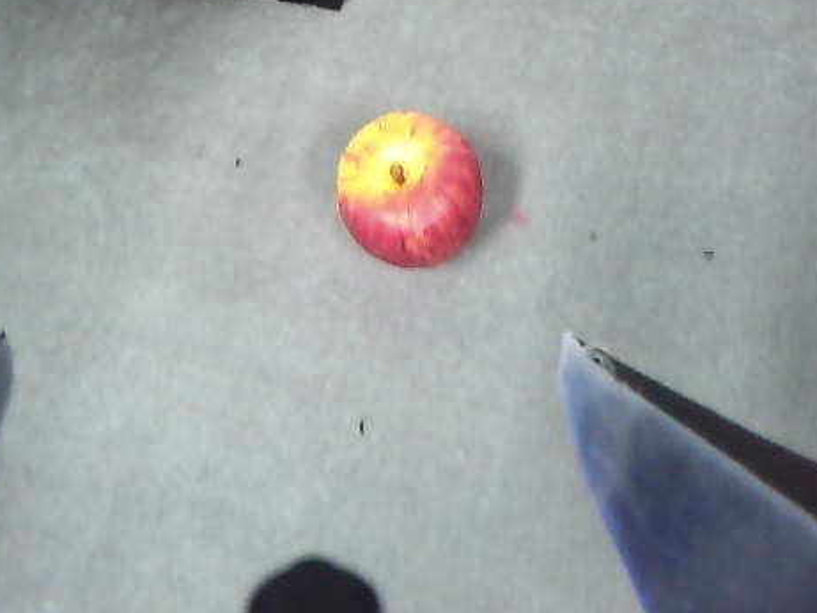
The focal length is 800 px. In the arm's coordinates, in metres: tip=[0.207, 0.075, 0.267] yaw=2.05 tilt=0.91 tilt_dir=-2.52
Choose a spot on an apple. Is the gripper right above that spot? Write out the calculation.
Apple: pixel (410, 181)
Going straight down, the gripper lands at: (399, 547)
Gap right in the picture ≈ 0.017 m
Gap up in the picture ≈ 0.148 m
Picture right, in the arm's axes = (cos(yaw), sin(yaw)) = (cos(2.05), sin(2.05)) = (-0.461, 0.887)
Picture up, in the arm's axes = (-sin(yaw), cos(yaw)) = (-0.887, -0.461)
Move = gap right × picture right + gap up × picture up = 0.017 × (-0.461, 0.887) + 0.148 × (-0.887, -0.461) = (-0.139, -0.053) m
Goal = tip + move = (0.207, 0.075) + (-0.139, -0.053) = (0.068, 0.022) m
Length of the move = √((-0.139)² + (-0.053)²) = 0.149 m
Lined up (within 0.02 m)? 0.149 ≥ 0.02, so no
